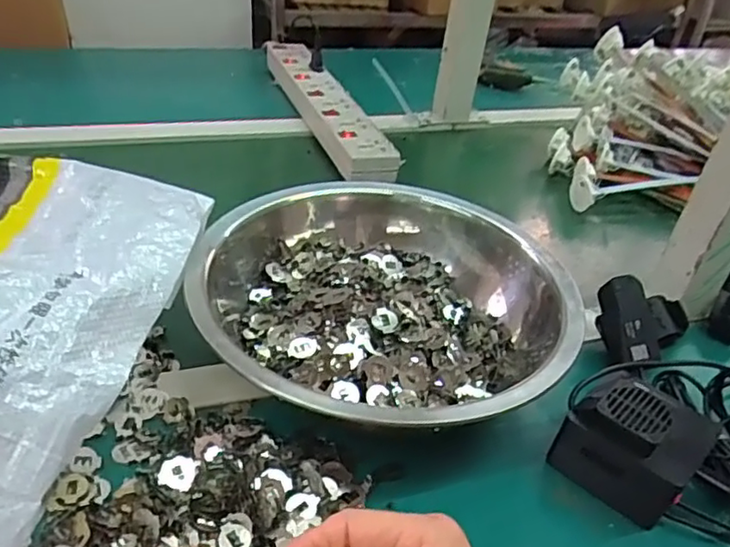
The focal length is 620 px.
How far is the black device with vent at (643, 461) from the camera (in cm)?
39.2
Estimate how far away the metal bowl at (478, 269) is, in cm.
45.2
